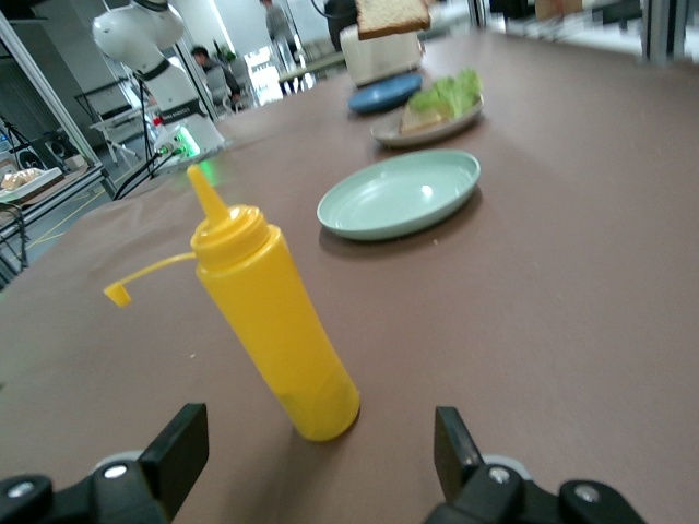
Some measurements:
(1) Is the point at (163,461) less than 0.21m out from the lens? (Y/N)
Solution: Y
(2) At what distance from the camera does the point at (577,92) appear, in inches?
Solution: 25.6in
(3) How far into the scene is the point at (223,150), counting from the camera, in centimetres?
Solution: 119.9cm
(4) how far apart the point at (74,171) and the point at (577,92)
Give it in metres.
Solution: 2.146m
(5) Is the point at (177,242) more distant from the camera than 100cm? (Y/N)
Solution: N
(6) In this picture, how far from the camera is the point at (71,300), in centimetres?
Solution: 60.9cm
